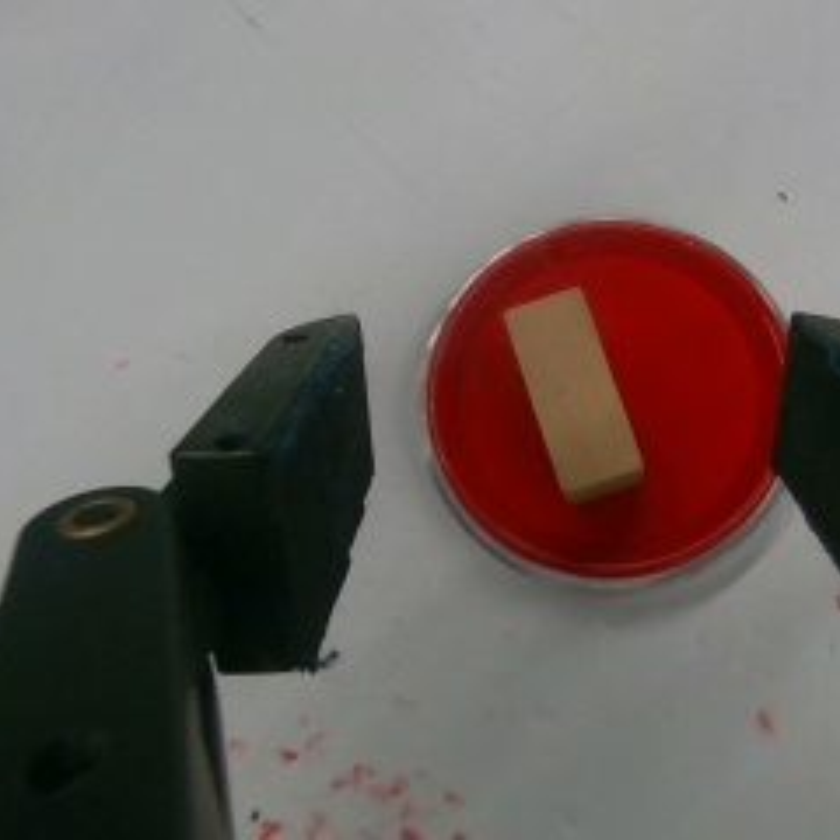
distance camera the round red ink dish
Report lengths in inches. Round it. 6
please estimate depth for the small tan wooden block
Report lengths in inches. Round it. 5
